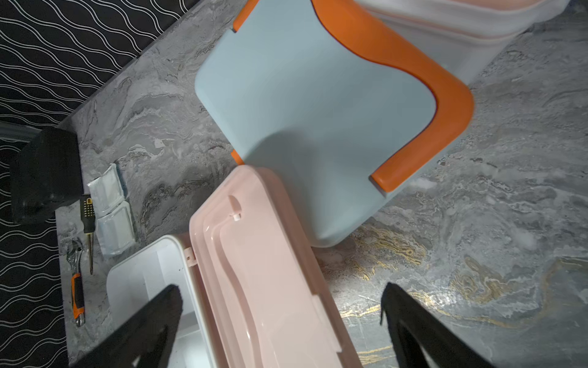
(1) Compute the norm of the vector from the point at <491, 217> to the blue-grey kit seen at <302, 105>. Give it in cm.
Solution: 26.0cm
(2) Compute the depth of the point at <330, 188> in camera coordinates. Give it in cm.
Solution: 16.0cm
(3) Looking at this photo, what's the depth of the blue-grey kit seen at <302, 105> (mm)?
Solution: 171mm
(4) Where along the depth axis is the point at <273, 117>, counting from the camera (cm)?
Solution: 18.1cm
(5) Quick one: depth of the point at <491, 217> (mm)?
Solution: 243mm
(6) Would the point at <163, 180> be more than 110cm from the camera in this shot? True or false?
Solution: False
